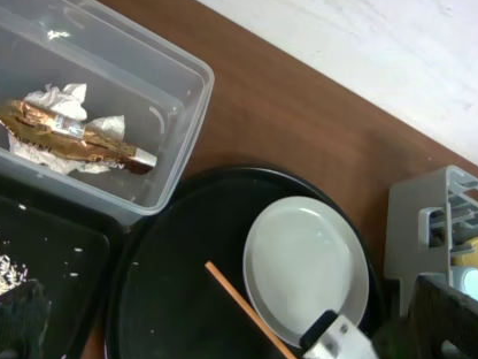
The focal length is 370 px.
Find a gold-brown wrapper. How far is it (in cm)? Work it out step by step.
Pixel: (44, 129)
Endpoints: (59, 157), (73, 120)
Size in pixels = sqrt((73 - 59)^2 + (157 - 120)^2) = 40 px
Actual size: about 3.9 cm
Depth = focal length * actual size / size in pixels = 370 * 3.9 / 40 = 36.1 cm
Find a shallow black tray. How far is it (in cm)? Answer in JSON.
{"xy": [179, 328], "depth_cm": 40.4}
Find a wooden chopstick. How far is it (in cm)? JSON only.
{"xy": [210, 267], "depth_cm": 43.4}
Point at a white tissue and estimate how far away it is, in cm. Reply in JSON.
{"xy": [62, 101], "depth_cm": 38.1}
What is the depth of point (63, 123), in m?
0.373
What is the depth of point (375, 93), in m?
0.661
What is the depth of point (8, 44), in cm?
42.5
